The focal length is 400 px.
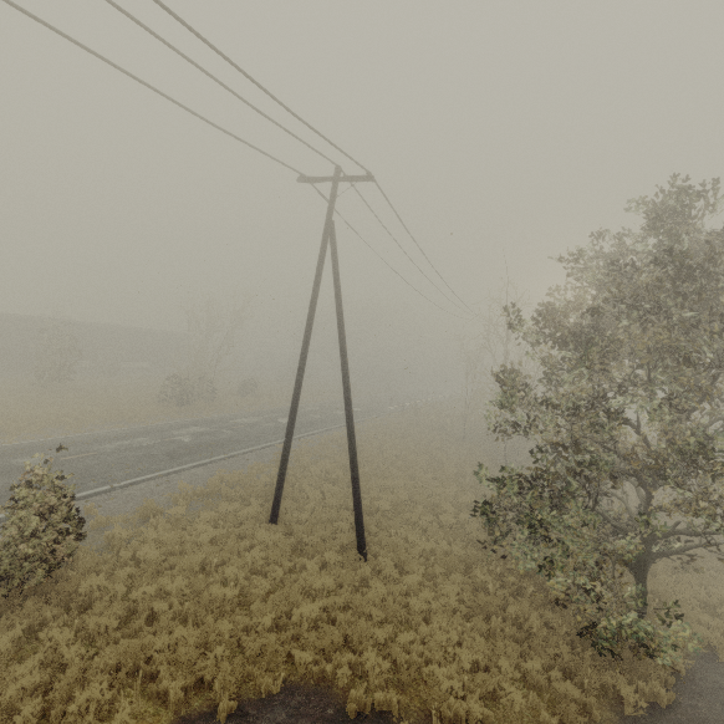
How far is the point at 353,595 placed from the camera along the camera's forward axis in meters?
10.8

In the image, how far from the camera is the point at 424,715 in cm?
747

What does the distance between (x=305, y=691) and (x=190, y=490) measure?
10.2 meters

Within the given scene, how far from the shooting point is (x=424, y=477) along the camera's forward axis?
21.3 m

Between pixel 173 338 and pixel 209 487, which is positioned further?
pixel 173 338

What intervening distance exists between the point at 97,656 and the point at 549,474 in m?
9.78

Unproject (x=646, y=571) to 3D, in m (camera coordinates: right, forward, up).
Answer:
(7.40, 10.24, -5.49)

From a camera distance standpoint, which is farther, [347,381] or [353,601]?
[347,381]

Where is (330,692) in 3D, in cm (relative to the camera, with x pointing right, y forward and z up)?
(-63, 772, -653)

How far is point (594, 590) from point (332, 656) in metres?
5.82

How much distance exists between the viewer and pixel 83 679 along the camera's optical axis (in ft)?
23.5

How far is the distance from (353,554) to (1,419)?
70.7 ft

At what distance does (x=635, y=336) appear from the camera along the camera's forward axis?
798 cm

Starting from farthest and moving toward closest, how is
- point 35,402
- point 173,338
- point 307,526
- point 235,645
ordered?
point 173,338, point 35,402, point 307,526, point 235,645

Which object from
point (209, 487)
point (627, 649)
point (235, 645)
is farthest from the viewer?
point (209, 487)

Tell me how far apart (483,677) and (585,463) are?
482cm

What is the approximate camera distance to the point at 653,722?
800 cm

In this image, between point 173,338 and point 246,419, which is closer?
point 246,419

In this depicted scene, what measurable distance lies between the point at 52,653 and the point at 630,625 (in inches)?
456

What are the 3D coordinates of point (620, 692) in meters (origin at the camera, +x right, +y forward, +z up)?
(5.60, 8.48, -7.19)
